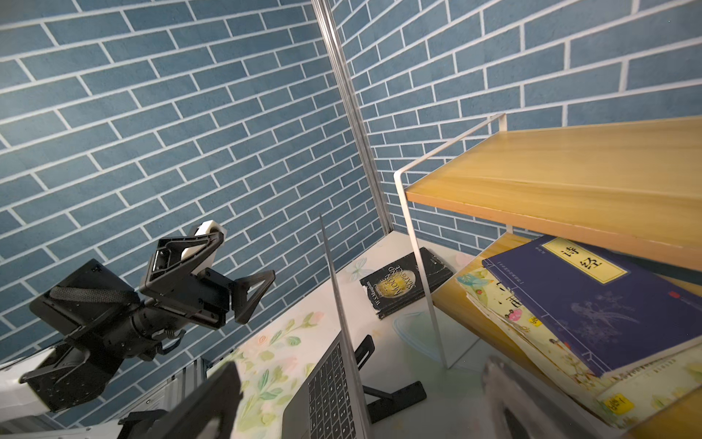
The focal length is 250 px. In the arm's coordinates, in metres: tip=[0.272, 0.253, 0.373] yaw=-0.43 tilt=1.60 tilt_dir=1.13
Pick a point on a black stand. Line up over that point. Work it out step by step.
Black stand: at (395, 399)
Spot straight below the gripper: below the image
Error right in the image ≈ -0.040 m
Error up in the image ≈ 0.216 m
Image right, in the arm's axes = (cos(yaw), sin(yaw)) = (cos(-0.43), sin(-0.43)) = (0.909, -0.417)
Image up, in the arm's axes = (-sin(yaw), cos(yaw)) = (0.417, 0.909)
Move = error right * image right + error up * image up = -0.040 * (0.909, -0.417) + 0.216 * (0.417, 0.909) = (0.054, 0.213) m
New position = tip + move = (0.272, 0.253) + (0.054, 0.213) = (0.326, 0.466) m
Length of the move = sqrt(0.054^2 + 0.213^2) = 0.220 m
Lined up before moving (within 0.02 m)? 0.220 >= 0.02, so no
